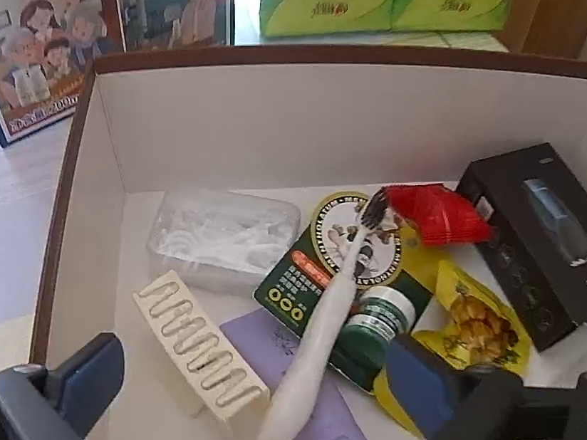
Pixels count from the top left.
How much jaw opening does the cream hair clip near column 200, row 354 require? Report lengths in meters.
0.029

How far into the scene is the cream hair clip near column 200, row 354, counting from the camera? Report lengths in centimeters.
25.0

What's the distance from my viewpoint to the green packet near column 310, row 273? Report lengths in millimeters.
302

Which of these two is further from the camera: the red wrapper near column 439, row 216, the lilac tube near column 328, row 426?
red wrapper

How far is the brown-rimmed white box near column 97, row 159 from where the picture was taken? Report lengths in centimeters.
27.8

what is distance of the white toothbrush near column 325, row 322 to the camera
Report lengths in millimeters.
266

